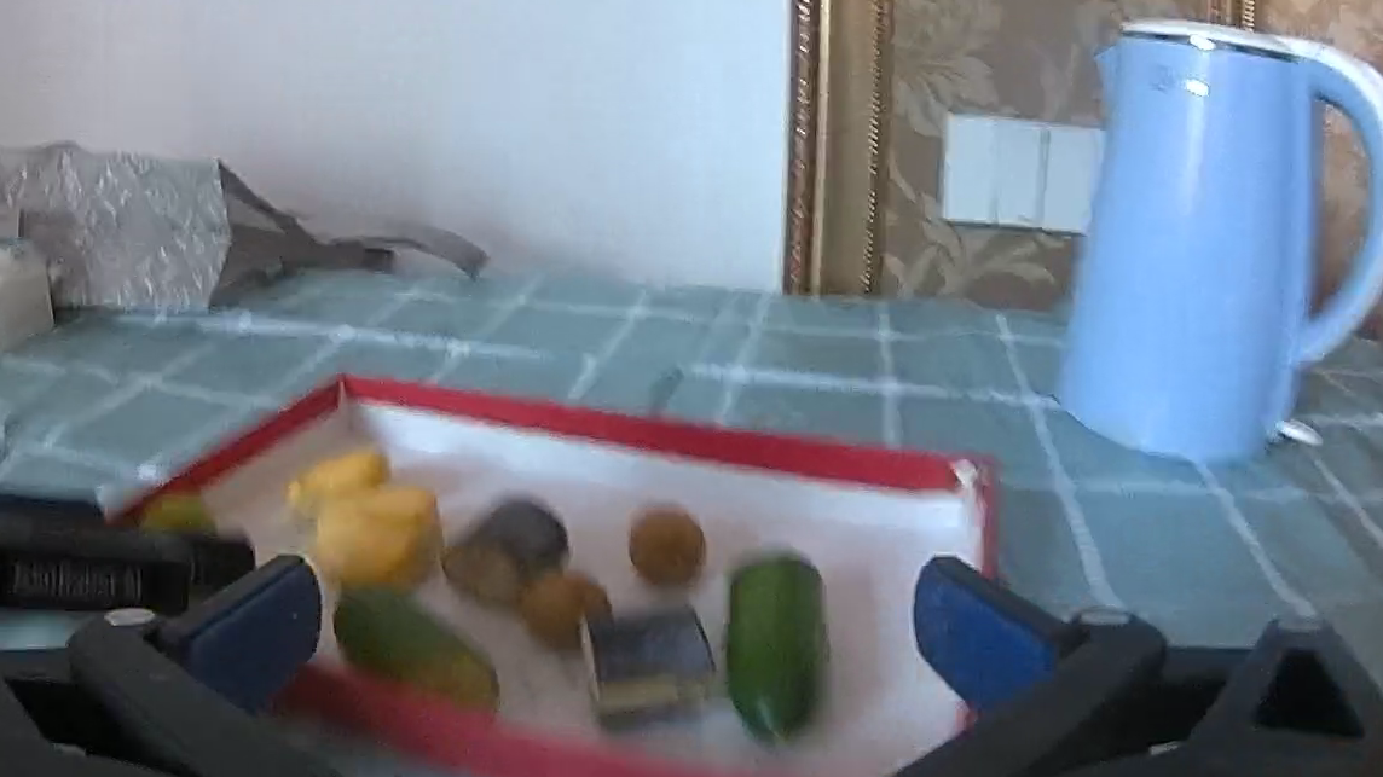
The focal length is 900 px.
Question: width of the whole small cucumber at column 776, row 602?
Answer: about 3.1 centimeters

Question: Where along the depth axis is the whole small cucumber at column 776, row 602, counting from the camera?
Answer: about 27.4 centimeters

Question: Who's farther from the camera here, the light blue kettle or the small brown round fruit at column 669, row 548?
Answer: the light blue kettle

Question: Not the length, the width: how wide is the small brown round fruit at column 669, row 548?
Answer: about 2.9 centimeters

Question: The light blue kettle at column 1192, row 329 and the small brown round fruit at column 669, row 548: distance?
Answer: about 30.8 centimeters

